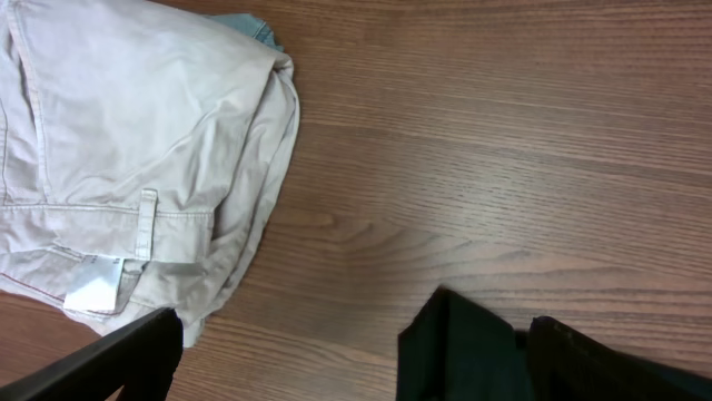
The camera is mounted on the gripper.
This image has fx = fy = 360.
Please say if the fabric @ (x=149, y=104) is on the left or right of the tool.
left
How far is the small white tag from the end of the gripper fingers, in centimetres? Just the number.
27.2
Point the gripper at the fabric @ (x=149, y=104): going by the camera picture, up or down?
up
Estimate the camera's range to the fabric @ (x=149, y=104). [centimetres] Just the number.
28.8
